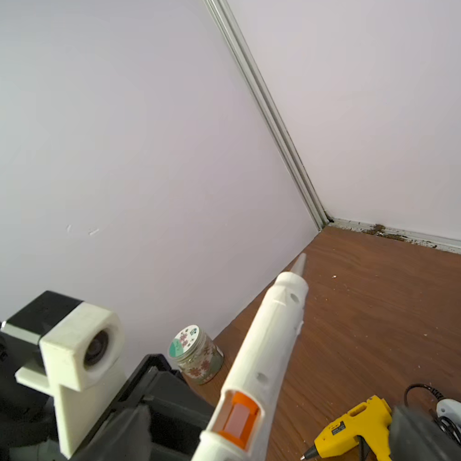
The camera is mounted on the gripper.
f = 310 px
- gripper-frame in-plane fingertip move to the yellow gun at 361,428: 13.3 cm right, then 28.4 cm down.
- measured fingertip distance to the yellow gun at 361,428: 37.3 cm.
